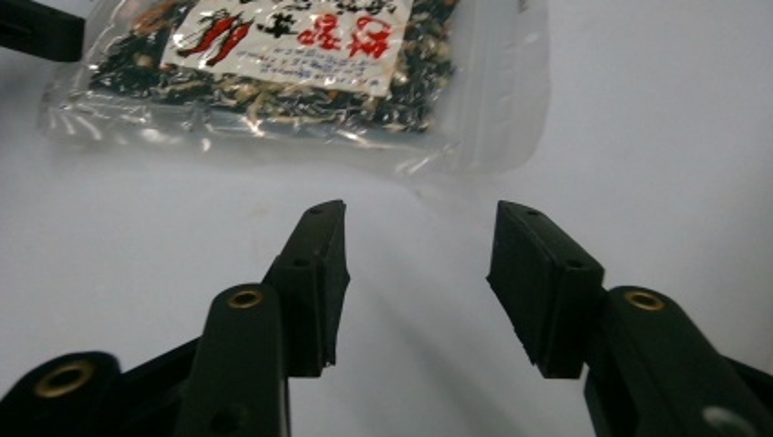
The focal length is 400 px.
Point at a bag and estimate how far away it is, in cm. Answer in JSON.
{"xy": [301, 75], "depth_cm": 19.5}
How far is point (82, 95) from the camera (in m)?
0.193
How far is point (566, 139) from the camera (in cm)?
18.9
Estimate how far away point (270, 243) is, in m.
0.174
